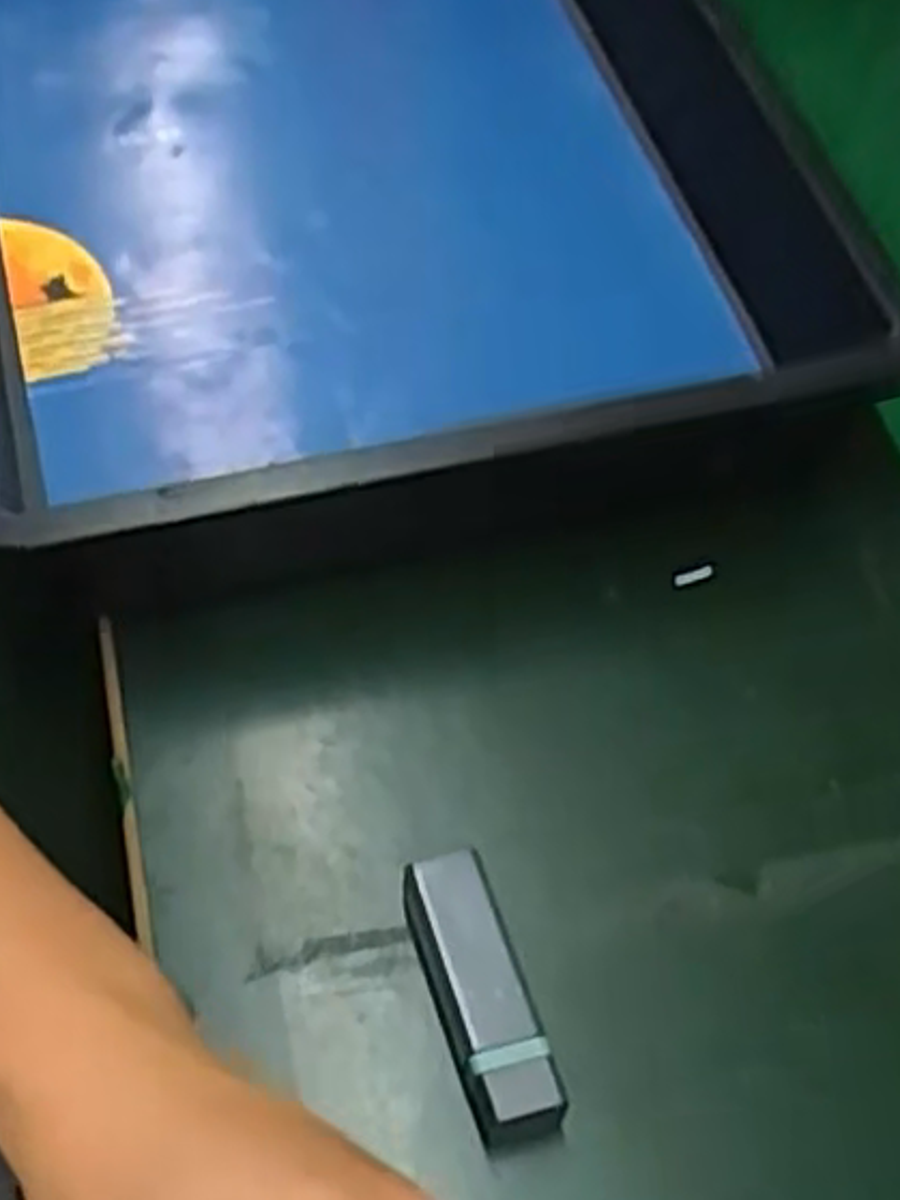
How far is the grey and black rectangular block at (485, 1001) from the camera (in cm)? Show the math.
Edge pixels: (431, 856), (534, 1143)
Real size ≈ 9.9 cm
Size in pixels = sqrt((534 - 431)^2 + (1143 - 856)^2) = 305 px
Focal length ≈ 1360 px
Depth = focal length * real size / size in pixels = 1360 * 9.9 / 305 = 44.1 cm
